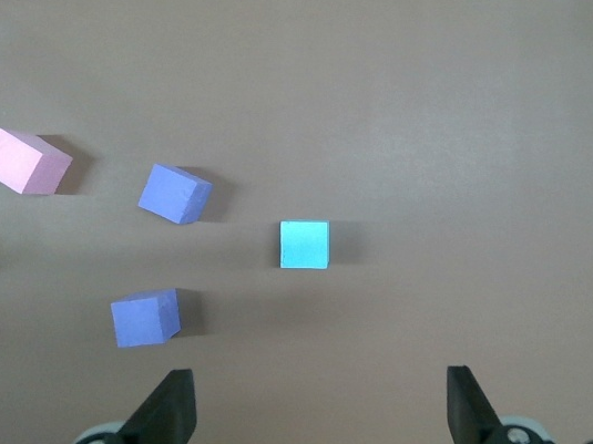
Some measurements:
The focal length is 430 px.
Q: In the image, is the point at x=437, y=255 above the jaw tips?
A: Yes.
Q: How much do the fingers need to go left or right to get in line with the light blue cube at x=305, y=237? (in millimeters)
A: Left: 42 mm.
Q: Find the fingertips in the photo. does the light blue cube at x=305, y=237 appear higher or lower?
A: Higher.
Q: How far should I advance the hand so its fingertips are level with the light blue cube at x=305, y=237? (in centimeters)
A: Approximately 38 cm.
